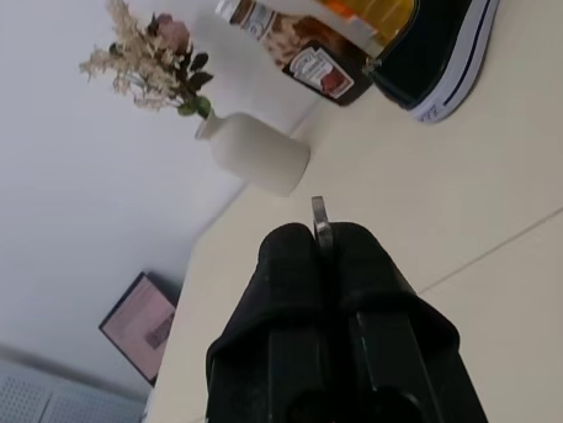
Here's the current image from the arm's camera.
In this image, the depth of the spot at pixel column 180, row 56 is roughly 57.6 cm.
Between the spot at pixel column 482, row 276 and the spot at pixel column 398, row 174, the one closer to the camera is the spot at pixel column 482, row 276.
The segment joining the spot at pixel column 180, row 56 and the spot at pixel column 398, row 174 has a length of 31.5 cm.
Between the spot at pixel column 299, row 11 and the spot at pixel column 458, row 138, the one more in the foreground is the spot at pixel column 458, row 138.
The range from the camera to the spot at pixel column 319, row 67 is 53.8 cm.
